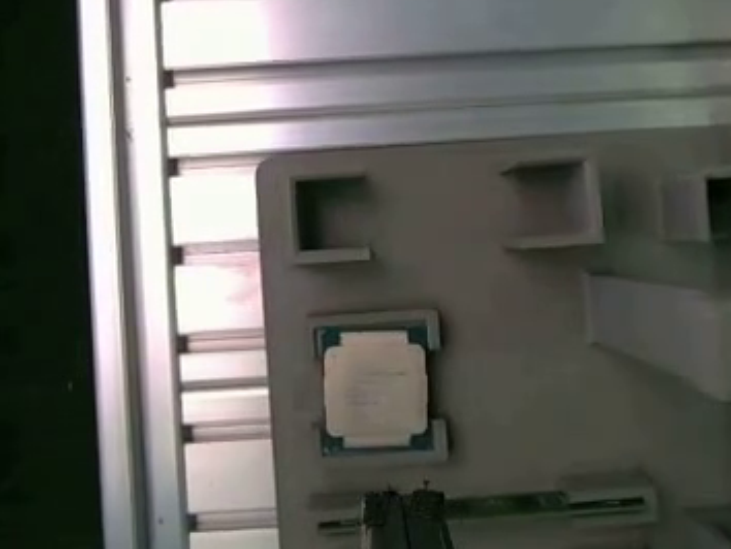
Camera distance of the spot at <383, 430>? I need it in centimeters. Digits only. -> 35.2
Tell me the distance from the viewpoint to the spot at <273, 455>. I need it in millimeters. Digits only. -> 366
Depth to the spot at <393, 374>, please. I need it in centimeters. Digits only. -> 35.0
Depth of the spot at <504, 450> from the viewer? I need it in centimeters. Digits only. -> 36.9
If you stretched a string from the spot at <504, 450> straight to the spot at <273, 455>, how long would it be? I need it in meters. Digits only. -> 0.102
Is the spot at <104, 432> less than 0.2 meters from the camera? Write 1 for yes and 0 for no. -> 0
